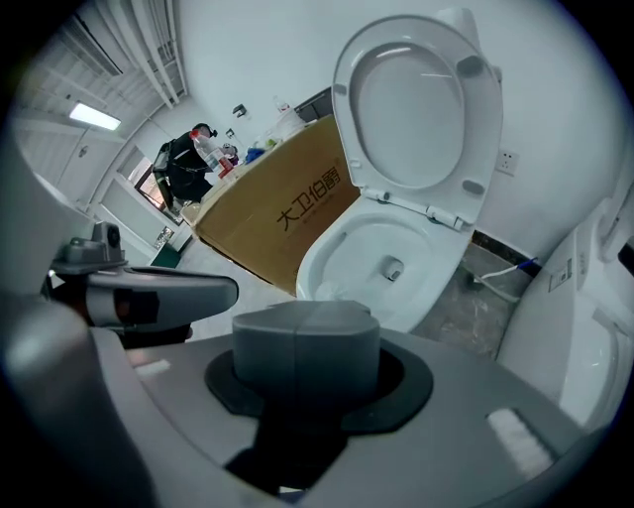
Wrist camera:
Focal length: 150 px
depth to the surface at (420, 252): 37.9 cm.
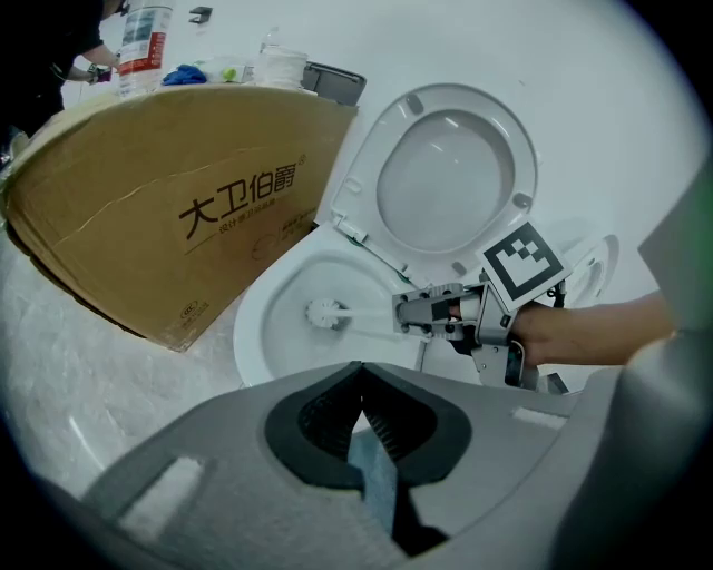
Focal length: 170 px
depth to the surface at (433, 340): 80.4 cm.
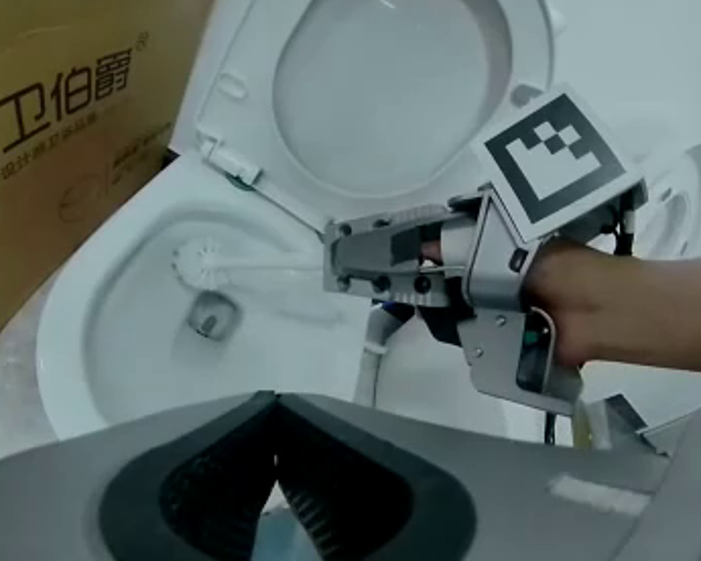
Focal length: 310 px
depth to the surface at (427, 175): 37.7 cm.
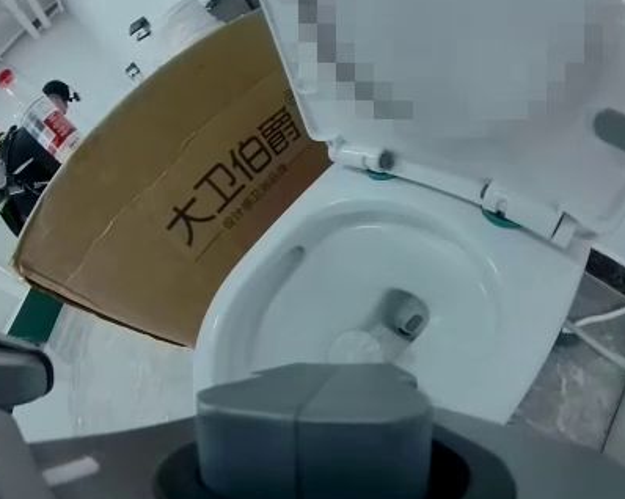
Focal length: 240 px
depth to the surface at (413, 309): 44.0 cm.
